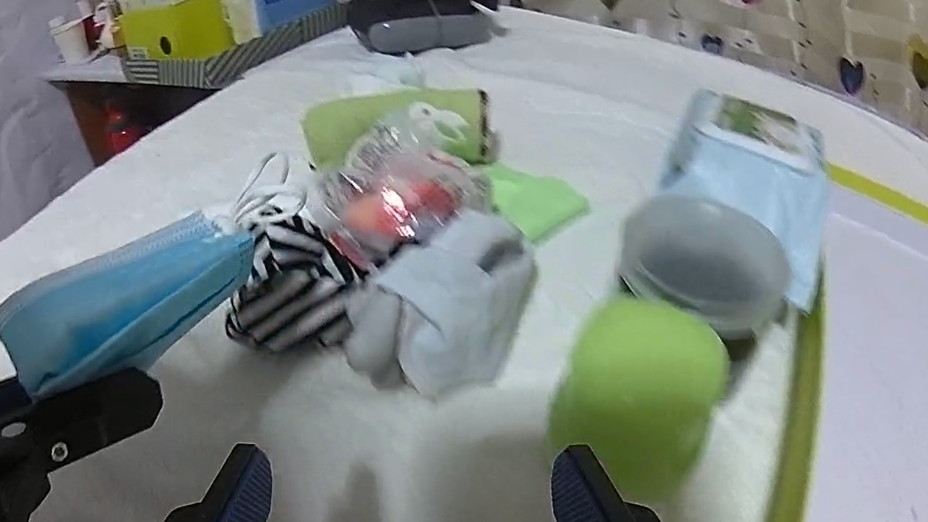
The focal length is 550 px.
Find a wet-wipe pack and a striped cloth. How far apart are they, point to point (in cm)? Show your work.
Wet-wipe pack: at (746, 157), depth ≈ 20.9 cm
Striped cloth: at (294, 296), depth ≈ 21.2 cm
Difference in the image plane ≈ 21.2 cm
Depth difference = 21.2 - 20.9 = 0.3 cm
Straight-line distance = sqrt(difference in the image plane^2 + depth difference^2) = sqrt(21.2^2 + 0.3^2) = 21.2 cm
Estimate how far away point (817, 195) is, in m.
0.196
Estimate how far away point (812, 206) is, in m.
0.195
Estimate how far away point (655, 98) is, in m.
0.400
